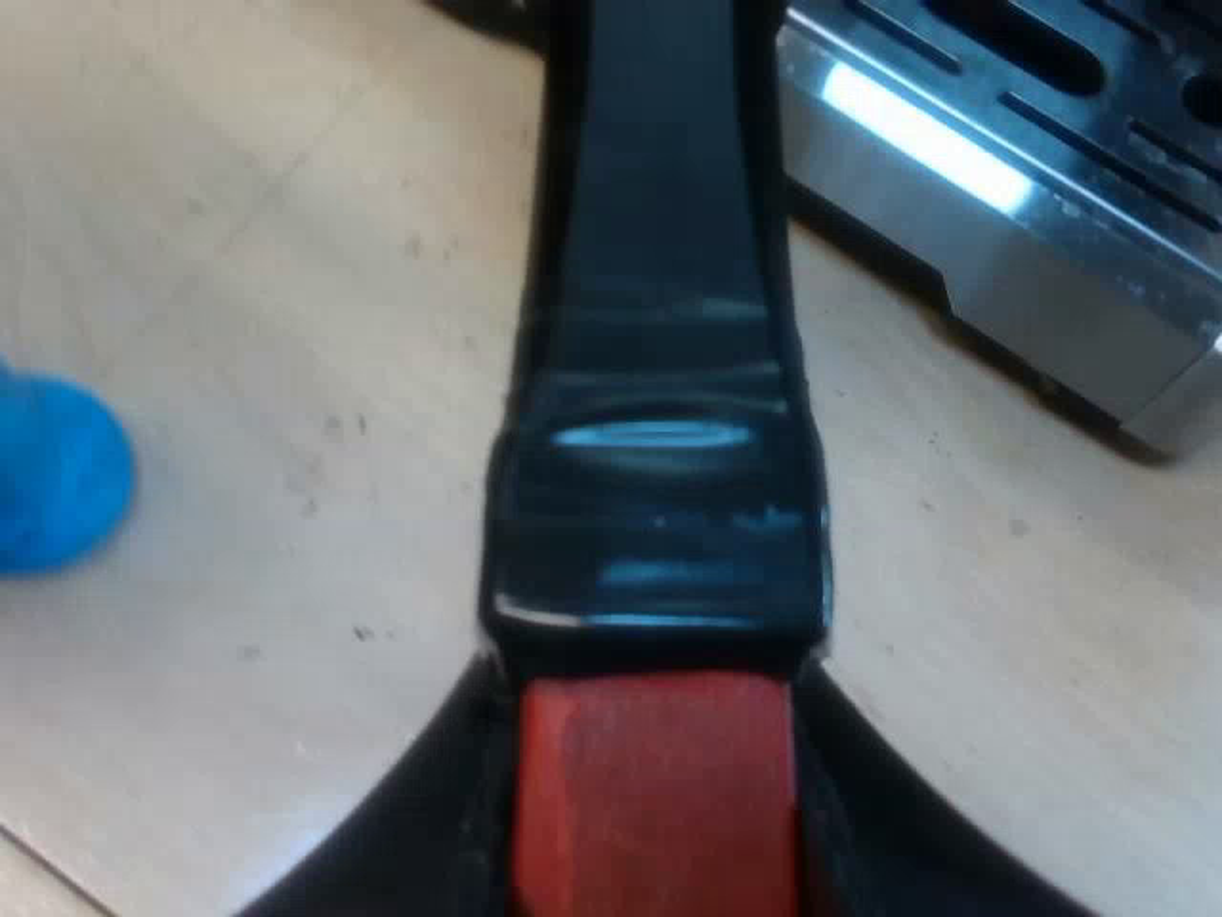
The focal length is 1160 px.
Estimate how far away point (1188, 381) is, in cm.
30.1
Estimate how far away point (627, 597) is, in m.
0.09
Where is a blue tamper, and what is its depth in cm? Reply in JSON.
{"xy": [56, 469], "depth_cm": 26.1}
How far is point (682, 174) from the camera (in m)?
0.10
